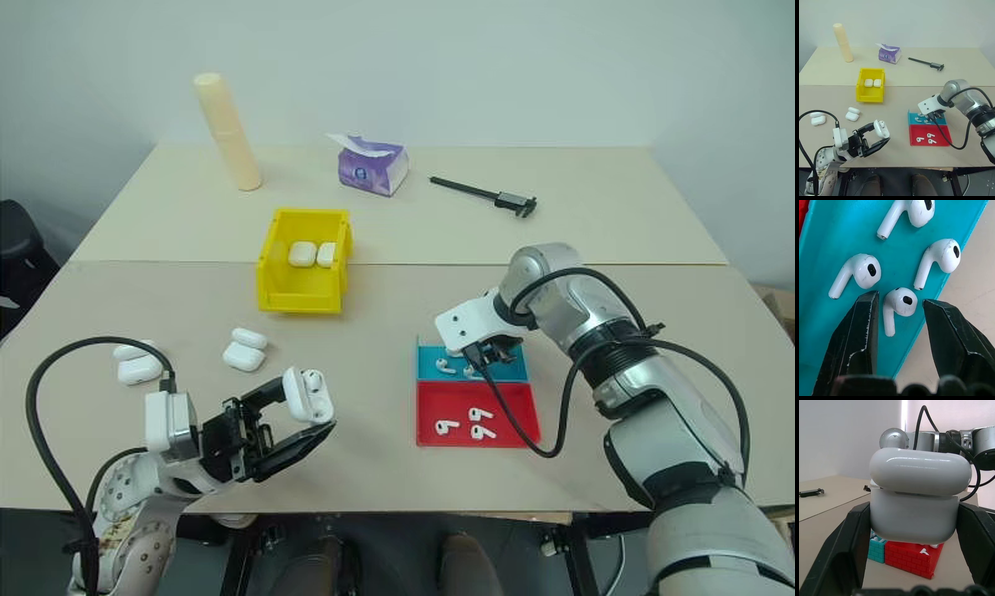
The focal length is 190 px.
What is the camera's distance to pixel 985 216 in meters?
0.098

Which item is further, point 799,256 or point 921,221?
point 921,221

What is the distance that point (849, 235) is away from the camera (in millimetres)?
90

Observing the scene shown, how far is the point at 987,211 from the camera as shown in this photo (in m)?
0.098

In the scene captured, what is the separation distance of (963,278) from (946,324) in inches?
1.49

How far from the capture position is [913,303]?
0.096m

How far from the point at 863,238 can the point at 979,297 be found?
7.5 centimetres

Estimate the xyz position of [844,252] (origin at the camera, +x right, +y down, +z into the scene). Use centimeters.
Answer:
(-2.6, -2.3, 9.2)

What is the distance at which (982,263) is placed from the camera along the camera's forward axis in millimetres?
106

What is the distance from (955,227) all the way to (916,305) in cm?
4.6

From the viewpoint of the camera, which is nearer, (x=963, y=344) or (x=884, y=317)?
(x=963, y=344)

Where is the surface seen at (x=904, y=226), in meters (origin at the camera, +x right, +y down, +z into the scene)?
(0.004, -0.037, 0.095)

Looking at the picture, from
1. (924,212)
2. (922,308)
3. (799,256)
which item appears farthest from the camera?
(922,308)

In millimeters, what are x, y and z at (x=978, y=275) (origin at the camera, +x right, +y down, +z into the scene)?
(47, -13, 108)

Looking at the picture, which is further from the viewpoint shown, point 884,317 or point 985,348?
point 884,317

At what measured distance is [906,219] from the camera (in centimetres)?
9.4

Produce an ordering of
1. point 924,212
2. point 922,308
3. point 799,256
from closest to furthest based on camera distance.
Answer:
point 799,256
point 924,212
point 922,308

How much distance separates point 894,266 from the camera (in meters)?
0.101

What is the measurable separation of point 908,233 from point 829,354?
0.069 meters

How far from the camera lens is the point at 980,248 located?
0.103 meters

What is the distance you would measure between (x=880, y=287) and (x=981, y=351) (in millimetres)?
59

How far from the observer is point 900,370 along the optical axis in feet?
0.389

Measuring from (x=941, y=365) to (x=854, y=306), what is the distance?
0.154ft
